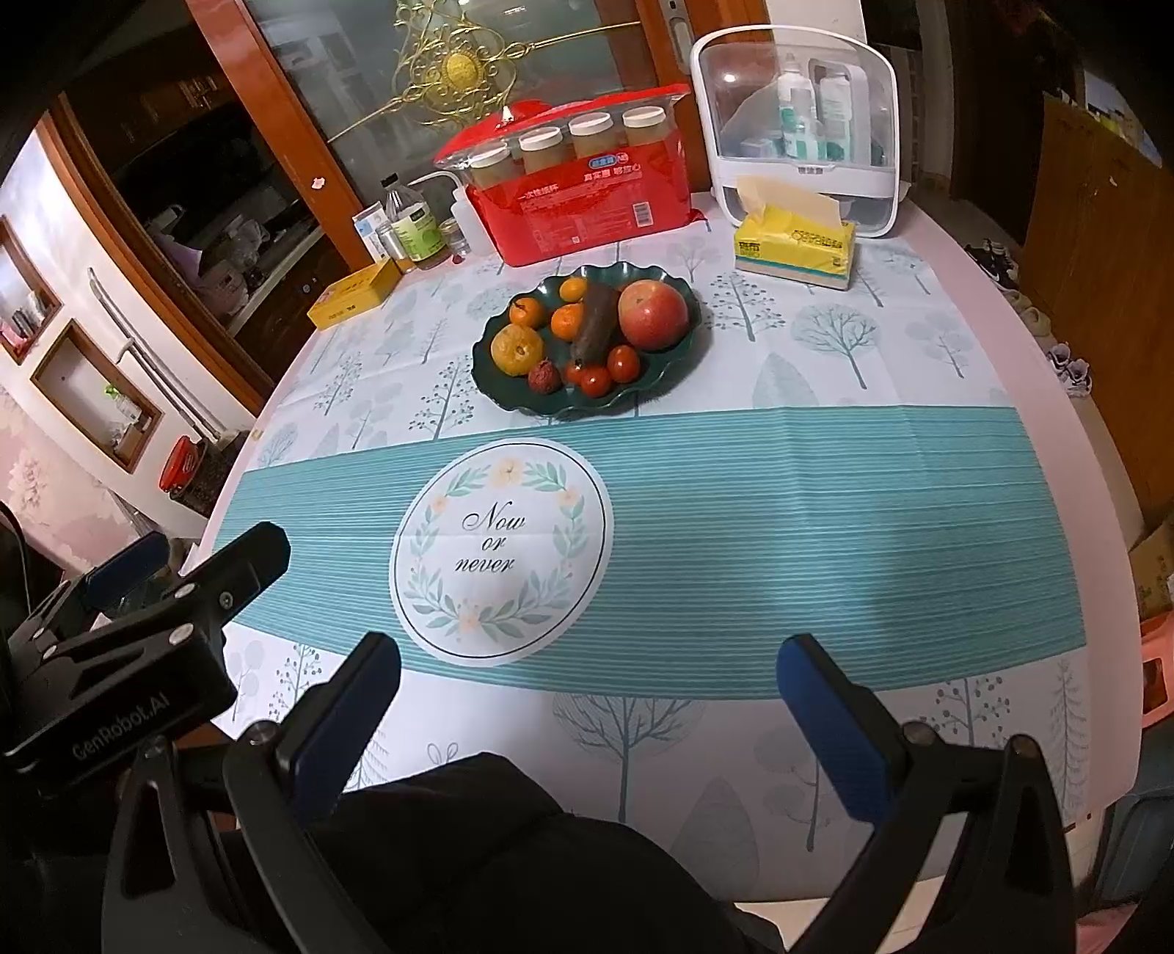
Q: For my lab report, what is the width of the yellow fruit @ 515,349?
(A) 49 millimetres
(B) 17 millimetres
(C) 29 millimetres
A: A
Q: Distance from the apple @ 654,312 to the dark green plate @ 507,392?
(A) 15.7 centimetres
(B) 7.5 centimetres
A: A
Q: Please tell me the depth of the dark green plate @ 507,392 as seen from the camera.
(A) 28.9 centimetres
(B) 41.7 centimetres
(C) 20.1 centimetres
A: B
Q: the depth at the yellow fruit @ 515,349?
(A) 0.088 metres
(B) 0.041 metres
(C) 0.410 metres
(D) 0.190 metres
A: C
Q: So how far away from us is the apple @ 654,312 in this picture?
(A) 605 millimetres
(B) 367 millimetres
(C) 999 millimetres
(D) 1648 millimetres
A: B
